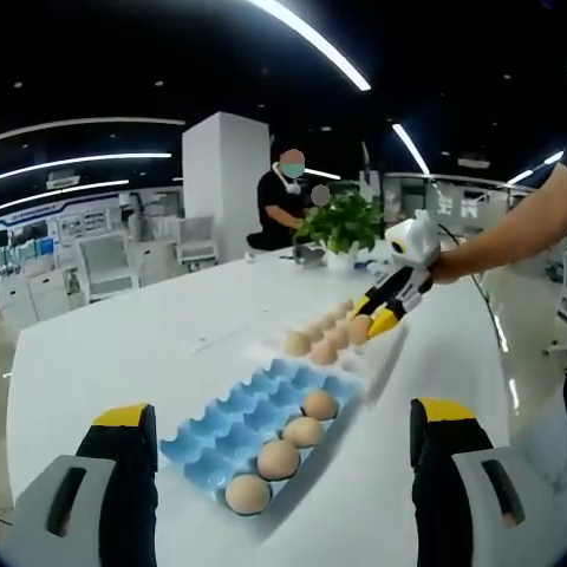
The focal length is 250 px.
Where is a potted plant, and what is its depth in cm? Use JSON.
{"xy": [345, 225], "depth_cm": 89.4}
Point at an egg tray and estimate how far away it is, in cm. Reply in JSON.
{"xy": [216, 448], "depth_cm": 22.1}
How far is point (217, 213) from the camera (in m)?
3.329
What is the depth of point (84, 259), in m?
1.454
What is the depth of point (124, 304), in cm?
73.7
